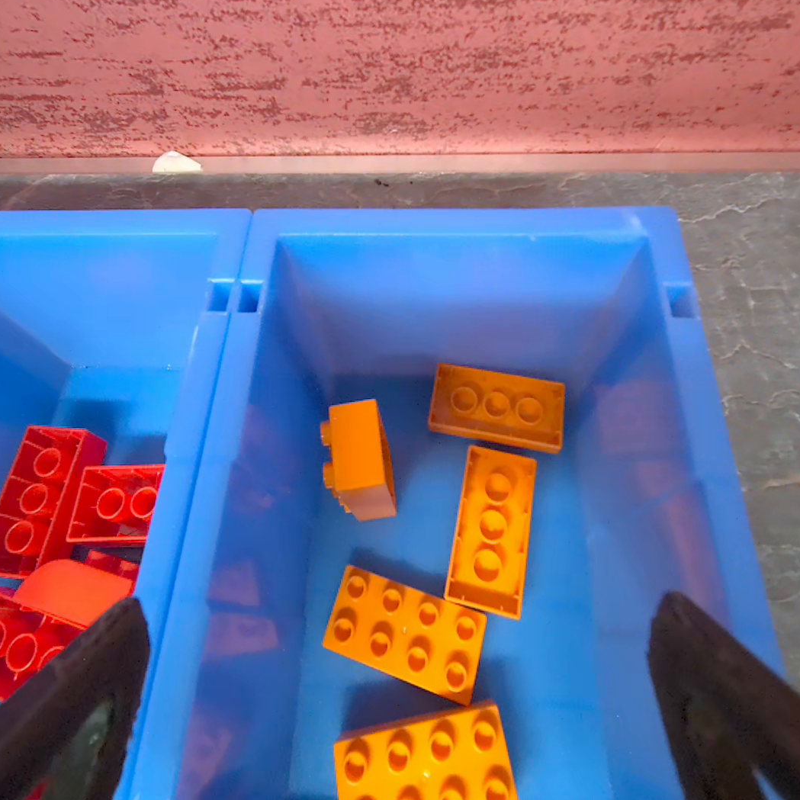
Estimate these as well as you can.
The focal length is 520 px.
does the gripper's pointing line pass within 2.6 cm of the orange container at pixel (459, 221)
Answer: No.
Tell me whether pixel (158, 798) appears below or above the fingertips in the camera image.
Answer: Below.
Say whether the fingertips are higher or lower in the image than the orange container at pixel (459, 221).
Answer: Lower.
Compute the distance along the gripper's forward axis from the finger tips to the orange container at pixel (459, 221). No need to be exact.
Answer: 12 cm.
